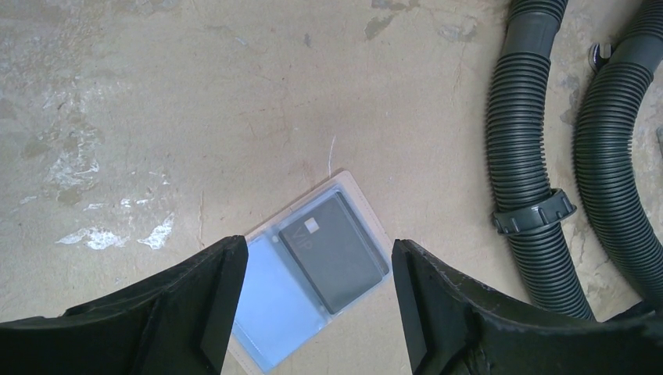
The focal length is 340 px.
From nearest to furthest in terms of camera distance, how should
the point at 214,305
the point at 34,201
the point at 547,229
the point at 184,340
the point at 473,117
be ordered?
1. the point at 184,340
2. the point at 214,305
3. the point at 34,201
4. the point at 547,229
5. the point at 473,117

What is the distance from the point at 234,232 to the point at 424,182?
0.581 ft

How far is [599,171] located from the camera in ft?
1.137

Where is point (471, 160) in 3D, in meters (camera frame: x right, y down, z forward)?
(0.134, -0.028, 0.333)

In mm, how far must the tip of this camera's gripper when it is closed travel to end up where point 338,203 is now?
134

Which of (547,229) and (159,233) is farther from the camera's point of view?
(547,229)

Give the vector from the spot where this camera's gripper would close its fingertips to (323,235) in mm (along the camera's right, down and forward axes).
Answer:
(-3, 14, 131)

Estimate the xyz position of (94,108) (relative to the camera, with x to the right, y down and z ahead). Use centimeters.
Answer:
(-17.0, -5.7, 23.5)

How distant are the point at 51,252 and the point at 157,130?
11.1 cm

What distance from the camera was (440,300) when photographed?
0.282 ft

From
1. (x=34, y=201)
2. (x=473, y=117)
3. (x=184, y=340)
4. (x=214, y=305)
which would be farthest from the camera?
(x=473, y=117)

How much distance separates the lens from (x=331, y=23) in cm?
28.5

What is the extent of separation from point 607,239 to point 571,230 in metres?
0.036

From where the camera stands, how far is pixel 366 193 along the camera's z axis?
0.985 feet

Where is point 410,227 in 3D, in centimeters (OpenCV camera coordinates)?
(7.0, 3.6, 31.5)

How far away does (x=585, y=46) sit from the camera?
374 millimetres

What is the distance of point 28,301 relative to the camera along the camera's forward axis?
0.747 ft

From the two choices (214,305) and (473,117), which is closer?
(214,305)

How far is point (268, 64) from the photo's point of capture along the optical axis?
0.271m

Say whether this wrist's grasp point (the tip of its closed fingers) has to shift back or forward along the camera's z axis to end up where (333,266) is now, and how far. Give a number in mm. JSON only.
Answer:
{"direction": "forward", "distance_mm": 136}

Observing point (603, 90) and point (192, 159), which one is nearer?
point (192, 159)

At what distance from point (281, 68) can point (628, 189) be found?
1.208ft

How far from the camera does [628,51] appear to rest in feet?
1.139

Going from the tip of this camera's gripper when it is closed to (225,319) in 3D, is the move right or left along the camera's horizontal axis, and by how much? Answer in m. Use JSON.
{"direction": "left", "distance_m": 0.033}

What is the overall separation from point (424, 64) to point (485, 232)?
17.7cm

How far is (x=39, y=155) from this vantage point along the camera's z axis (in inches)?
8.92

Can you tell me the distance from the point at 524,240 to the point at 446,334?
0.274 meters
